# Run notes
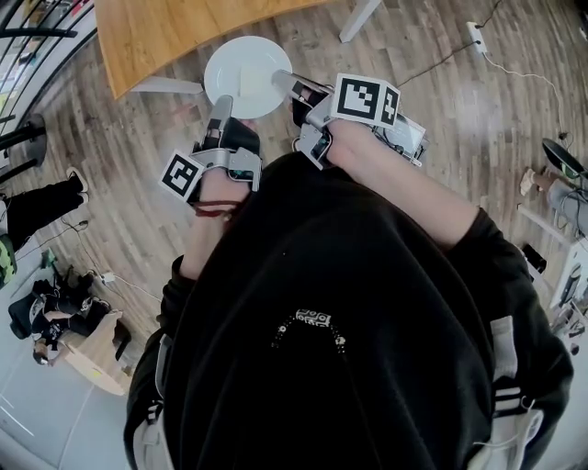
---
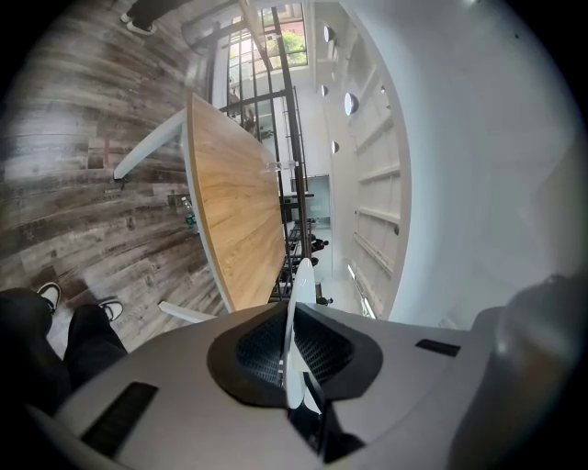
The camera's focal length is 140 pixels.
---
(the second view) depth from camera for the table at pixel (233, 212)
Around 0.49m.
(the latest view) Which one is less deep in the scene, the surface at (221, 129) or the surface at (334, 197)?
The surface at (221, 129).
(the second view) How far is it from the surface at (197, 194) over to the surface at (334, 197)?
Around 5.80m.
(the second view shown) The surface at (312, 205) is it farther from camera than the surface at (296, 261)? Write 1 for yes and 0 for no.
1
